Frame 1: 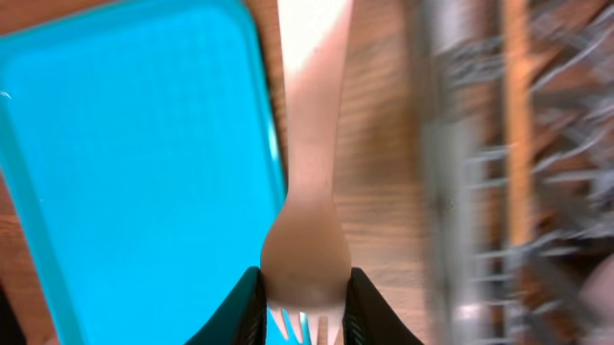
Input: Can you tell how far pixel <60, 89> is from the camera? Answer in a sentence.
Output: From the look of it, pixel <60, 89> is 11.4 inches from the camera.
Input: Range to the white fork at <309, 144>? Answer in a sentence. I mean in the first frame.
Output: From the look of it, the white fork at <309, 144> is 3.2 inches from the camera.
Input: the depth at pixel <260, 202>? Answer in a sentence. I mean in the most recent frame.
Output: Pixel <260, 202> has a depth from the camera of 10.5 inches.
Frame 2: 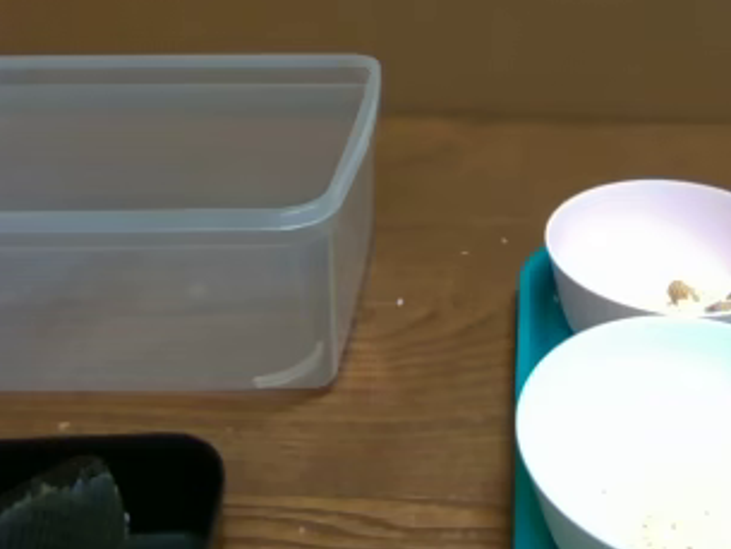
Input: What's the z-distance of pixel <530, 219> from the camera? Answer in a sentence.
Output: In camera coordinates, pixel <530, 219> has a depth of 18.6 inches.
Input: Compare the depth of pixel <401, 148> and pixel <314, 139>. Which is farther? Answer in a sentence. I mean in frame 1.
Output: Of pixel <401, 148> and pixel <314, 139>, the one farther from the camera is pixel <401, 148>.
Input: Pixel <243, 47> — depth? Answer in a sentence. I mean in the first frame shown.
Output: The distance from the camera to pixel <243, 47> is 9.4 inches.
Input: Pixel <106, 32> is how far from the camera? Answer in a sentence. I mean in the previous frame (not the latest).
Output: The image puts pixel <106, 32> at a depth of 10.4 inches.
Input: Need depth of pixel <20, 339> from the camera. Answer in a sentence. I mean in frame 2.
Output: The camera sees pixel <20, 339> at a depth of 14.1 inches.
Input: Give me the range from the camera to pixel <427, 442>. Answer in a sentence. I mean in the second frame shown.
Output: Relative to the camera, pixel <427, 442> sits at a depth of 13.0 inches.
